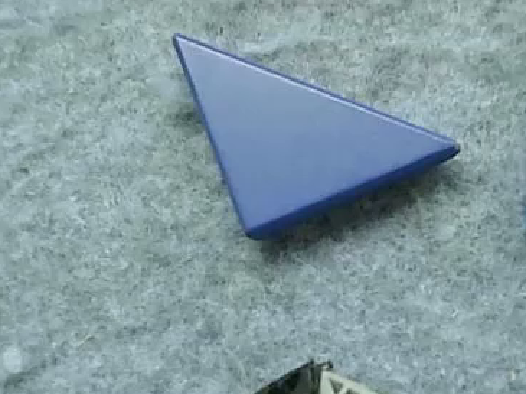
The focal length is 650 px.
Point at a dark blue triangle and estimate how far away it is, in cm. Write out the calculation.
Position in the image: (299, 149)
Opposite edges: (261, 237), (318, 88)
Size in the image = sqrt((318 - 261)**2 + (237 - 88)**2) = 160 px
Actual size ~ 3.2 cm
Depth = focal length * actual size / size in the image = 650 * 3.2 / 160 = 13.0 cm
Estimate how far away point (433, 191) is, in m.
0.136
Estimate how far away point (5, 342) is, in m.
0.146
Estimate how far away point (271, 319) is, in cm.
13.8
